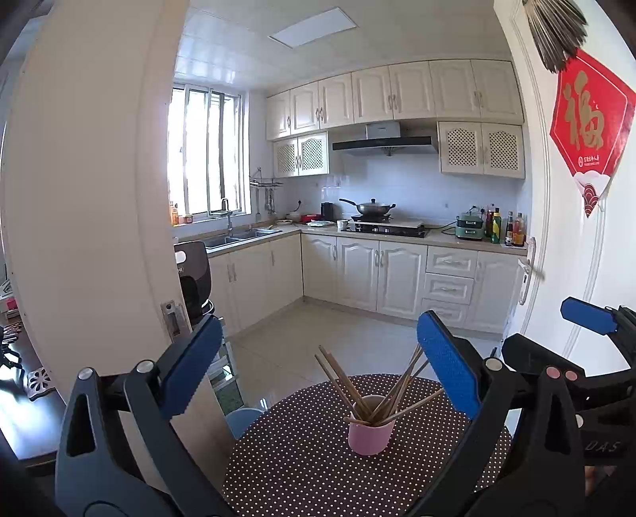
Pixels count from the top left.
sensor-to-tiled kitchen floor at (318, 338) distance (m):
1.84
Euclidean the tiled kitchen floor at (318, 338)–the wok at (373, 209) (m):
1.22
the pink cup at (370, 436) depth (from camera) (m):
0.32
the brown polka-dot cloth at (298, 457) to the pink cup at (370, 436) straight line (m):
0.16
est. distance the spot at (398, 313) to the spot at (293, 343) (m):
0.92
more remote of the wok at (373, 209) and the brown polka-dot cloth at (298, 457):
wok
